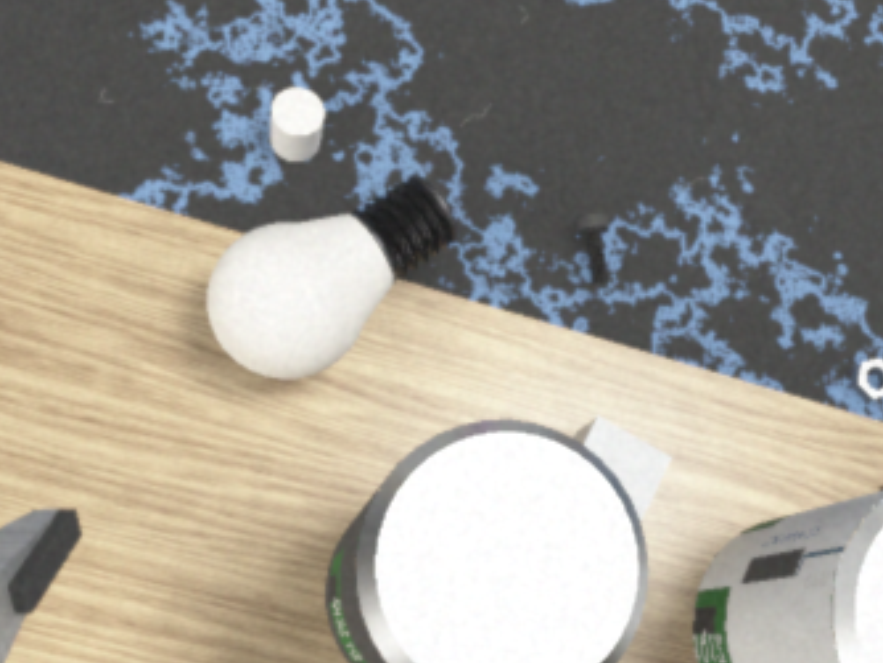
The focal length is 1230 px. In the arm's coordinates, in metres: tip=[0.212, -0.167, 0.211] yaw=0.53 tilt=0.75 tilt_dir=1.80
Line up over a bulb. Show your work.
Bulb: pixel (321, 278)
Where the gripper would land if lowered vertically: (395, 574)
Offset right in the picture ≈ -0.016 m
Offset up in the picture ≈ 0.088 m
Picture right, in the arm's axes = (cos(yaw), sin(yaw)) = (cos(0.53), sin(0.53)) = (0.863, 0.506)
Picture up, in the arm's axes = (-sin(yaw), cos(yaw)) = (-0.506, 0.863)
Move = offset right * picture right + offset up * picture up = -0.016 * (0.863, 0.506) + 0.088 * (-0.506, 0.863) = (-0.058, 0.068) m
Target = tip + move = (0.212, -0.167) + (-0.058, 0.068) = (0.154, -0.099) m
Distance to move = sqrt((-0.058)^2 + 0.068^2) = 0.089 m
Lined up already (within 0.02 m)? 0.089 >= 0.02, so no
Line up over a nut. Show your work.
Nut: pixel (881, 379)
Where the gripper would land if lowered vertically: (395, 574)
Offset right in the picture ≈ 0.184 m
Offset up in the picture ≈ 0.079 m
Picture right, in the arm's axes = (cos(yaw), sin(yaw)) = (cos(0.53), sin(0.53)) = (0.863, 0.506)
Picture up, in the arm's axes = (-sin(yaw), cos(yaw)) = (-0.506, 0.863)
Move = offset right * picture right + offset up * picture up = 0.184 * (0.863, 0.506) + 0.079 * (-0.506, 0.863) = (0.119, 0.161) m
Target = tip + move = (0.212, -0.167) + (0.119, 0.161) = (0.331, -0.006) m
Distance to move = sqrt(0.119^2 + 0.161^2) = 0.200 m
Lined up already (within 0.02 m)? 0.200 >= 0.02, so no
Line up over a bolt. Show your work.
Bolt: pixel (596, 249)
Where the gripper would land if lowered vertically: (395, 574)
Offset right in the picture ≈ 0.076 m
Offset up in the picture ≈ 0.116 m
Picture right, in the arm's axes = (cos(yaw), sin(yaw)) = (cos(0.53), sin(0.53)) = (0.863, 0.506)
Picture up, in the arm's axes = (-sin(yaw), cos(yaw)) = (-0.506, 0.863)
Move = offset right * picture right + offset up * picture up = 0.076 * (0.863, 0.506) + 0.116 * (-0.506, 0.863) = (0.007, 0.139) m
Target = tip + move = (0.212, -0.167) + (0.007, 0.139) = (0.219, -0.028) m
Distance to move = sqrt(0.007^2 + 0.139^2) = 0.139 m
Lined up already (within 0.02 m)? 0.139 >= 0.02, so no
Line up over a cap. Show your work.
Cap: pixel (297, 125)
Where the gripper would land if lowered vertically: (395, 574)
Offset right in the picture ≈ -0.024 m
Offset up in the picture ≈ 0.145 m
Picture right, in the arm's axes = (cos(yaw), sin(yaw)) = (cos(0.53), sin(0.53)) = (0.863, 0.506)
Picture up, in the arm's axes = (-sin(yaw), cos(yaw)) = (-0.506, 0.863)
Move = offset right * picture right + offset up * picture up = -0.024 * (0.863, 0.506) + 0.145 * (-0.506, 0.863) = (-0.094, 0.113) m
Target = tip + move = (0.212, -0.167) + (-0.094, 0.113) = (0.118, -0.054) m
Distance to move = sqrt((-0.094)^2 + 0.113^2) = 0.147 m
Lined up already (within 0.02 m)? 0.147 >= 0.02, so no
